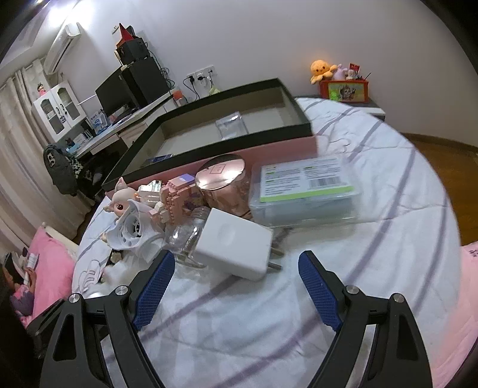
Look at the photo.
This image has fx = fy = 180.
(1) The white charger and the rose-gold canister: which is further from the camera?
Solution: the rose-gold canister
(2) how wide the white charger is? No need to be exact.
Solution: about 48 mm
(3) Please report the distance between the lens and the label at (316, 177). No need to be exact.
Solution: about 132 mm
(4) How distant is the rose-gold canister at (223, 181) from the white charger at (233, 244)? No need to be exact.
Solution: about 52 mm
